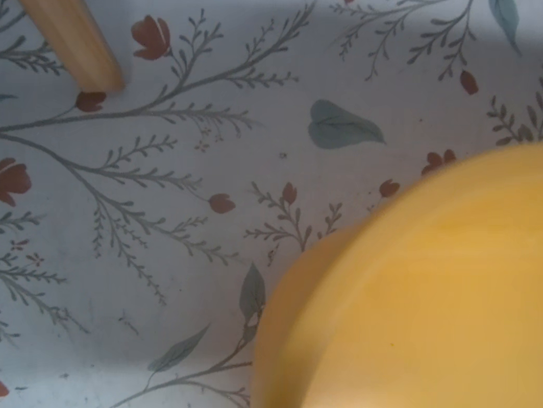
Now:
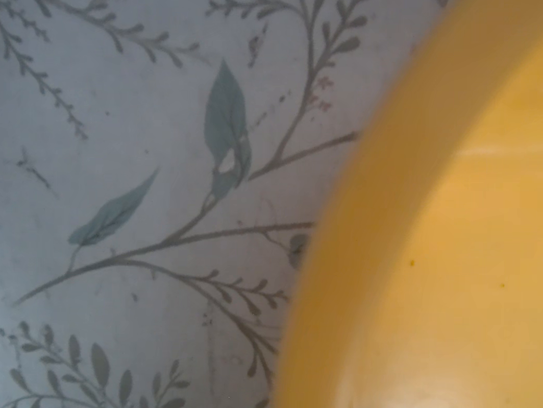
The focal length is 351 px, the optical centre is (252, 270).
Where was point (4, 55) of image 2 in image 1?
[118, 254]
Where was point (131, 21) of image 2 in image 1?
[198, 239]
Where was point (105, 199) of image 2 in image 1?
[174, 341]
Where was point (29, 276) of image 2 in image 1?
[118, 392]
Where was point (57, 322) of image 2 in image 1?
out of view
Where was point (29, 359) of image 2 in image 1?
out of view
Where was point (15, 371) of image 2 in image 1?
out of view
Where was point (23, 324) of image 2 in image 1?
out of view
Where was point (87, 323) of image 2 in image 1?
out of view
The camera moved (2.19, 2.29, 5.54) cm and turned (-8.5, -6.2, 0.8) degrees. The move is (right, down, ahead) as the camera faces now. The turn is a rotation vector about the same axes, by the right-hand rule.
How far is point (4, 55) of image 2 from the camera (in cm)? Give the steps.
Same point in image 1: (118, 254)
Lens distortion: small, but non-square pixels can throw off triangulation
Depth by eye ~ 8.4 cm
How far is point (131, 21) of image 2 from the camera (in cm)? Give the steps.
Same point in image 1: (198, 239)
Lens distortion: small, but non-square pixels can throw off triangulation
Depth by eye ~ 8.2 cm
